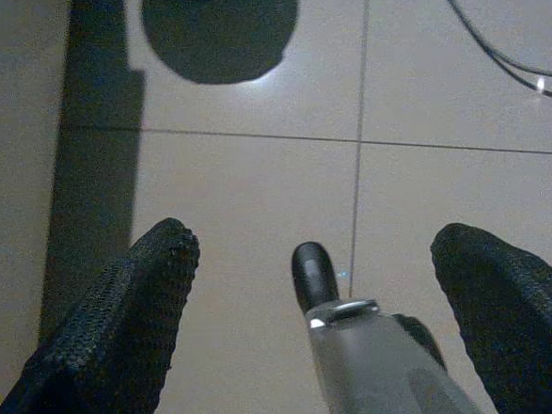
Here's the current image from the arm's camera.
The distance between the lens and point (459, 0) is 0.645 metres.
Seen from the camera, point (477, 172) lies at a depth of 0.624 metres.
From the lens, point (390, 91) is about 0.640 metres away.
